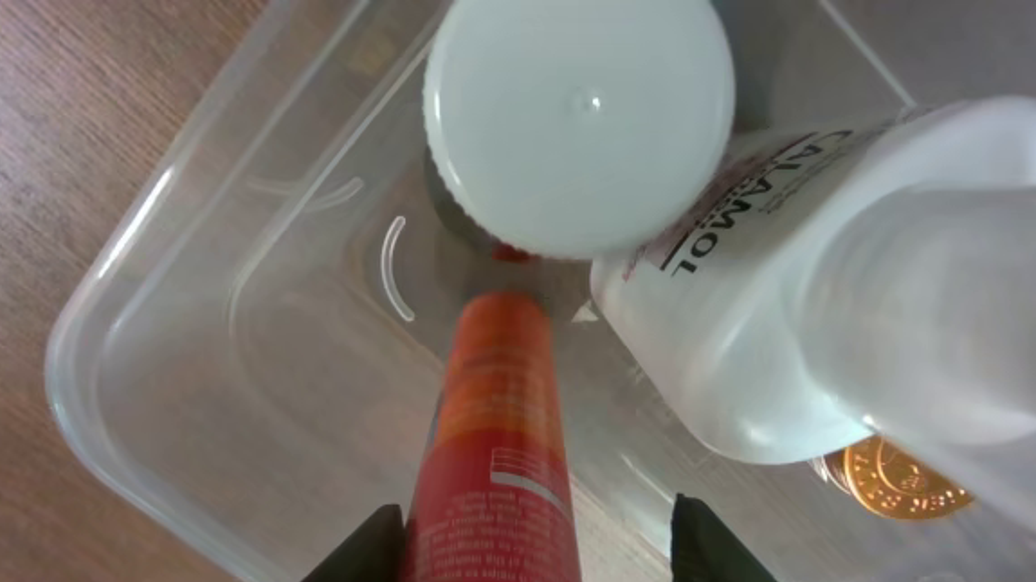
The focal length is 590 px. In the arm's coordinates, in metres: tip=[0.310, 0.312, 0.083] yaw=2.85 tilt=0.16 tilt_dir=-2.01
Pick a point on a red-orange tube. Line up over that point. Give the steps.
Red-orange tube: pixel (492, 471)
Spot straight below the gripper: (509, 355)
Offset right in the picture: about -0.004 m
Offset up in the picture: about 0.012 m (as if seen from straight overhead; perspective puts the point's pixel below the landing spot)
Picture right, in the arm's axes = (cos(yaw), sin(yaw)) = (cos(2.85), sin(2.85)) = (-0.958, 0.287)
Picture up, in the arm's axes = (-sin(yaw), cos(yaw)) = (-0.287, -0.958)
Move = offset right * picture right + offset up * picture up = -0.004 * (-0.958, 0.287) + 0.012 * (-0.287, -0.958) = (0.000, -0.013) m
Target = tip + move = (0.310, 0.312) + (0.000, -0.013) = (0.310, 0.299) m
Length of the move = sqrt(0.000^2 + (-0.013)^2) = 0.013 m
Lined up to begin with (within 0.02 m)? 0.013 < 0.02, so yes
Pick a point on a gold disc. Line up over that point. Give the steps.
Gold disc: pixel (890, 478)
Spot straight below the gripper: (509, 355)
Offset right in the picture: about 0.088 m
Offset up in the picture: about -0.011 m
Picture right, in the arm's axes = (cos(yaw), sin(yaw)) = (cos(2.85), sin(2.85)) = (-0.958, 0.287)
Picture up, in the arm's axes = (-sin(yaw), cos(yaw)) = (-0.287, -0.958)
Move = offset right * picture right + offset up * picture up = 0.088 * (-0.958, 0.287) + (-0.011) * (-0.287, -0.958) = (-0.081, 0.036) m
Target = tip + move = (0.310, 0.312) + (-0.081, 0.036) = (0.229, 0.348) m
Length of the move = sqrt((-0.081)^2 + 0.036^2) = 0.089 m
Lined up to begin with (within 0.02 m)? 0.089 >= 0.02, so no
